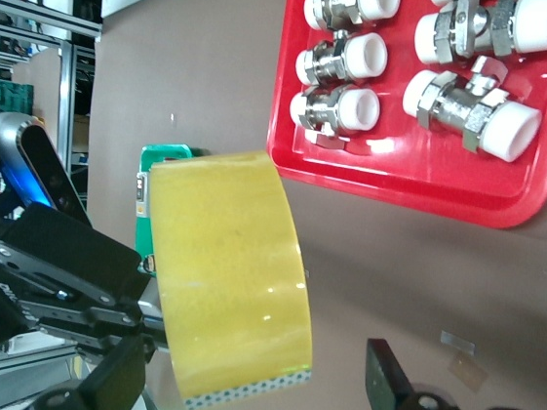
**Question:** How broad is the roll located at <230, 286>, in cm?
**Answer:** about 6.5 centimeters

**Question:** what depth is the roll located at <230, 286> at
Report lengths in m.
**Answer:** about 0.168 meters

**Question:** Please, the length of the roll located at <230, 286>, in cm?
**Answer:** about 12.3 centimeters

